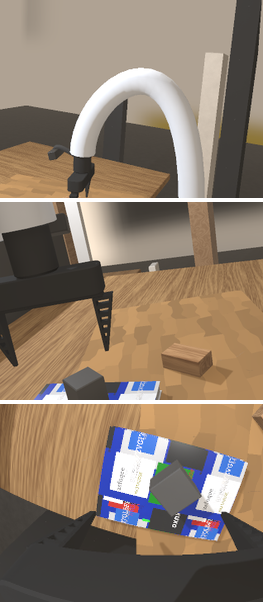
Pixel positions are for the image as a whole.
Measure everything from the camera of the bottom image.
Question: At what distance from the camera does the block at (173, 488) appear?
Answer: About 17.9 cm from the camera.

Question: At what distance from the camera does the book at (149, 460) appear?
Answer: About 20.9 cm from the camera.

Question: At what distance from the camera does the spot at pixel (130, 538) appear?
Answer: About 74.4 cm from the camera.

